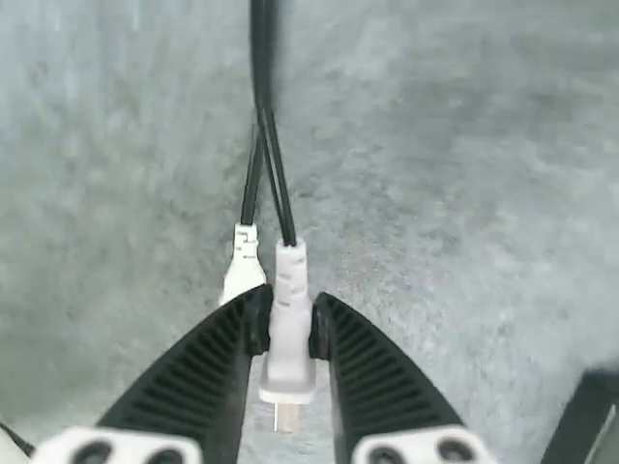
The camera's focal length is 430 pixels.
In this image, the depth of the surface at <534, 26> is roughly 0.171 metres.
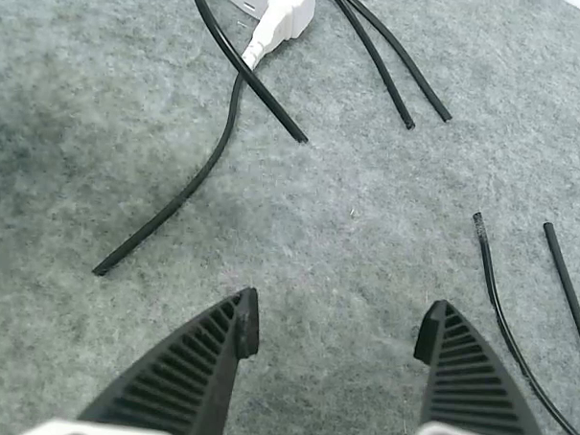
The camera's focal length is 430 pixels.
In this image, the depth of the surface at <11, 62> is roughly 0.186 metres.
